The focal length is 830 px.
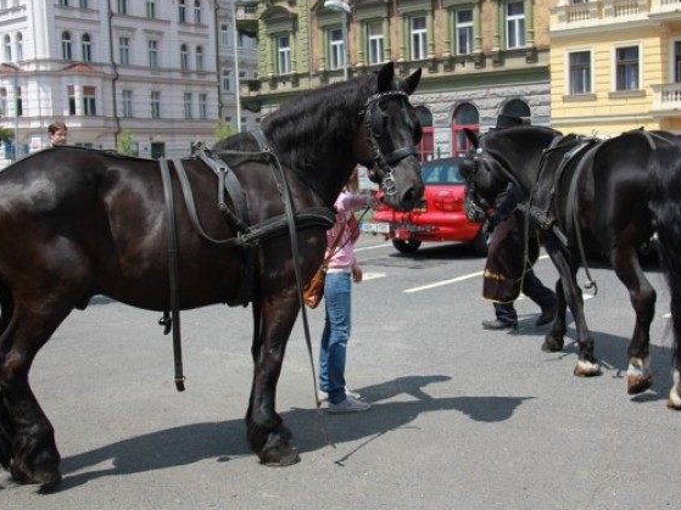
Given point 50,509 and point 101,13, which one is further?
point 101,13

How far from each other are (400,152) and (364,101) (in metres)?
0.39

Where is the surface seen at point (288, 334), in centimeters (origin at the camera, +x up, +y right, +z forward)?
(-48, -32, 500)

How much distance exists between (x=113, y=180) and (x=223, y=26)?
71553 mm

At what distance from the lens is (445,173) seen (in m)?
15.2

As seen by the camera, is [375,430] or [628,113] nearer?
[375,430]

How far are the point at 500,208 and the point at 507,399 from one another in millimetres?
2423

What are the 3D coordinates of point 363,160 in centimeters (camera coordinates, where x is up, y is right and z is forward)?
(58, 14, 509)

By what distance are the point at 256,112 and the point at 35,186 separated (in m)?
45.7

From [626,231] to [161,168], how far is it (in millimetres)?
3396

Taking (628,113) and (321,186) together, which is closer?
(321,186)

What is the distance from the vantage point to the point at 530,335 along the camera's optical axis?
8.51m

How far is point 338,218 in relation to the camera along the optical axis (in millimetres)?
5901

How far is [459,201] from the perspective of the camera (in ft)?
47.7

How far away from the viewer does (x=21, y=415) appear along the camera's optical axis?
14.8 ft

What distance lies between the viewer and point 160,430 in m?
5.61

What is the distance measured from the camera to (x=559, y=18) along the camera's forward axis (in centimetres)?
3333

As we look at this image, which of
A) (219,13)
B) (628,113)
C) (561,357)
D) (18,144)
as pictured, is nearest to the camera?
(561,357)

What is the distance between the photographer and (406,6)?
39256 millimetres

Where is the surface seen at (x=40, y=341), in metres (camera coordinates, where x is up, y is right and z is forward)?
(-0.46, -1.61, 4.48)

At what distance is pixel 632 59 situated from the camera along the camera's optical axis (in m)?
32.0

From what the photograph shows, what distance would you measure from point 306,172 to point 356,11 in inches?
1489

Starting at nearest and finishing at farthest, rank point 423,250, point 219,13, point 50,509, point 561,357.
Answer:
point 50,509 → point 561,357 → point 423,250 → point 219,13
